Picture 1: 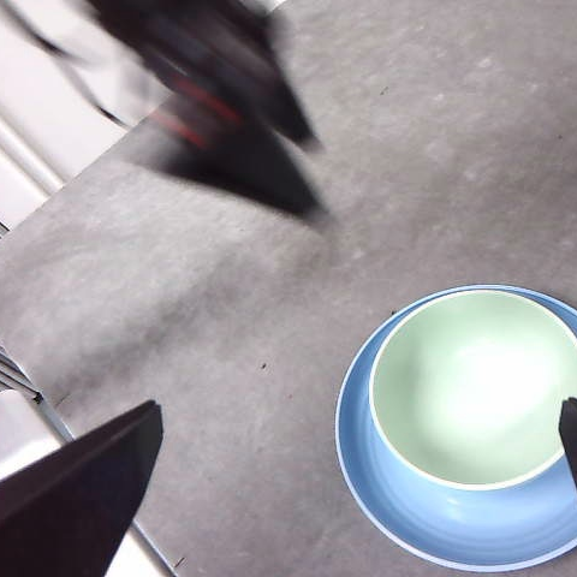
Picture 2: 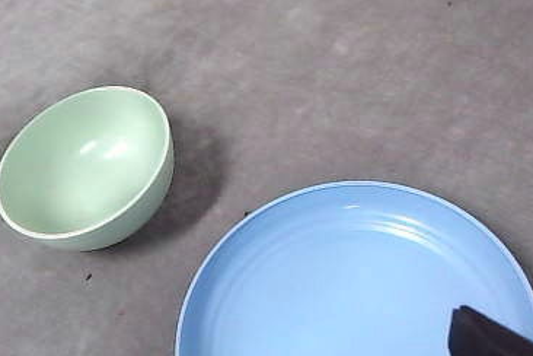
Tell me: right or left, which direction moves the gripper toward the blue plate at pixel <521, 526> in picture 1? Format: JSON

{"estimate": "right"}

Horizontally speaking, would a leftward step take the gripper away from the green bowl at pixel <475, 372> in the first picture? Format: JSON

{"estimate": true}

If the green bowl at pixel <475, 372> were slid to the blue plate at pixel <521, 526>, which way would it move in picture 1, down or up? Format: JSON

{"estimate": "down"}

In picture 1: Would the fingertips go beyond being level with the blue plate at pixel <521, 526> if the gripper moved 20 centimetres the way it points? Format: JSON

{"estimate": true}

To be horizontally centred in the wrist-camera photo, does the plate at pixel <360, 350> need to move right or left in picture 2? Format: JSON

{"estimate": "left"}

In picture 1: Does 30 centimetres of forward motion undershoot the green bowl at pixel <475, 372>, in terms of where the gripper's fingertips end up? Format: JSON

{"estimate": false}

